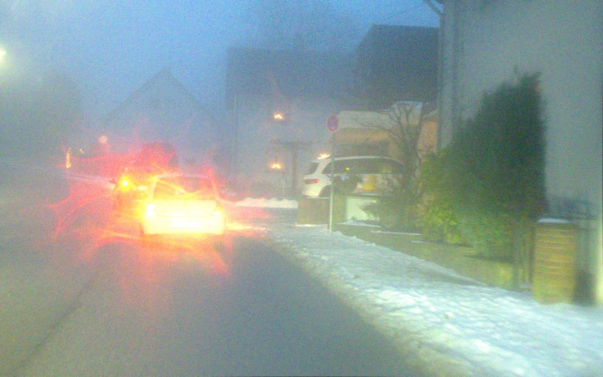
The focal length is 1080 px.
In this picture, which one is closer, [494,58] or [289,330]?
[289,330]

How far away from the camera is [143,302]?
40.2 ft

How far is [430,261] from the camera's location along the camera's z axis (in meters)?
17.1

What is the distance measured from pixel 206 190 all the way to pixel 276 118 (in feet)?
130

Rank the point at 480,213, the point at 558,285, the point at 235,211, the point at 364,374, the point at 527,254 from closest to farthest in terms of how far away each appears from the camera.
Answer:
1. the point at 364,374
2. the point at 558,285
3. the point at 527,254
4. the point at 480,213
5. the point at 235,211

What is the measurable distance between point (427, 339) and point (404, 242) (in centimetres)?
979

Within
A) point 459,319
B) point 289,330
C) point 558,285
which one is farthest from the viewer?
point 558,285

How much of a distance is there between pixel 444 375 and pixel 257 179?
51.6m

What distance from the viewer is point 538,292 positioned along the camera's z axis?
13.2 metres

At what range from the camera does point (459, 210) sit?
1628 cm

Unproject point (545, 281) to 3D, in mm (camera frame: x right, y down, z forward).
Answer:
(2690, 1047, 11766)

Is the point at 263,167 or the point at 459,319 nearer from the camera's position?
the point at 459,319

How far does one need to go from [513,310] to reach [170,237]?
9.49 m

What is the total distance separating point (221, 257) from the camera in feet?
65.1

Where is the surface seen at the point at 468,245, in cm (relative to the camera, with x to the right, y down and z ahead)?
(250, 90, 1593)

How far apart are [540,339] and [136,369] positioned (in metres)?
3.73

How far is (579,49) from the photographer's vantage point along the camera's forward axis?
16376 mm

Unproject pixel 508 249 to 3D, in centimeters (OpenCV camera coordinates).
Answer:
(286, 89, 1475)

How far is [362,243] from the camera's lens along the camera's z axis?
21149 millimetres

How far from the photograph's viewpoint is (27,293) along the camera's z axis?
12.6m

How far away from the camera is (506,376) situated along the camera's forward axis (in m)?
8.01

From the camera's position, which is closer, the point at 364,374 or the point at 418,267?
the point at 364,374

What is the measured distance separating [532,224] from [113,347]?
21.9 feet
